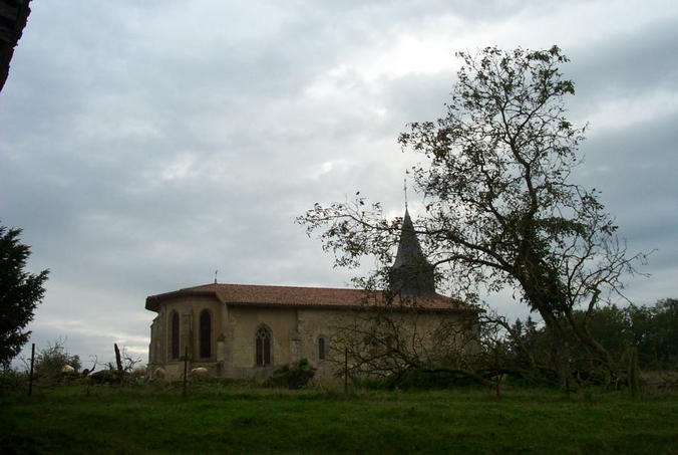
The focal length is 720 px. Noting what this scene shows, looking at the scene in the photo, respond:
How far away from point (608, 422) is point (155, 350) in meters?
28.2

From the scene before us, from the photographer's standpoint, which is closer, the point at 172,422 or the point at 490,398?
the point at 172,422

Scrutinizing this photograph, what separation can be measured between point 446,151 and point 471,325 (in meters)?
5.50

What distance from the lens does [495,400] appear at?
18062 mm

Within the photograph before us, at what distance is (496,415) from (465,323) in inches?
263

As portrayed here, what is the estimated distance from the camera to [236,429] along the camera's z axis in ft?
47.4

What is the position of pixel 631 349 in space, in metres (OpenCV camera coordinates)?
(7.95, 3.30, 19.56)

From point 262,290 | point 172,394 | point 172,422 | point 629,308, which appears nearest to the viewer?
point 172,422

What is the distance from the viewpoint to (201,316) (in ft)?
123

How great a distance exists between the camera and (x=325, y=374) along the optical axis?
37.5 metres

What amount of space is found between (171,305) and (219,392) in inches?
804

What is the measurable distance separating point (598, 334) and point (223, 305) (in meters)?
25.2

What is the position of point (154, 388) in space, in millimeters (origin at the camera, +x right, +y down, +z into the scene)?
(-4790, 4177, 18719)

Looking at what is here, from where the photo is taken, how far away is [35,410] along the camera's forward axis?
15.1 meters

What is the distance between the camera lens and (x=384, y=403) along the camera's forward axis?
56.6ft

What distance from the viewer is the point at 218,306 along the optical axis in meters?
37.6

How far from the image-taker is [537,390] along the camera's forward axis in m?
20.8

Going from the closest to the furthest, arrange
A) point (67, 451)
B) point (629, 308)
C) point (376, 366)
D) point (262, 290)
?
point (67, 451) → point (376, 366) → point (262, 290) → point (629, 308)

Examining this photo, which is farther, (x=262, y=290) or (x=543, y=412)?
(x=262, y=290)

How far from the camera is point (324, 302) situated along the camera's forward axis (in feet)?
124

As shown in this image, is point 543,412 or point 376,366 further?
point 376,366

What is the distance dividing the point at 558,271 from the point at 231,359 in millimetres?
19853

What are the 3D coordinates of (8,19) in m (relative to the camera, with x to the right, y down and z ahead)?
(-3.25, -2.04, 7.07)
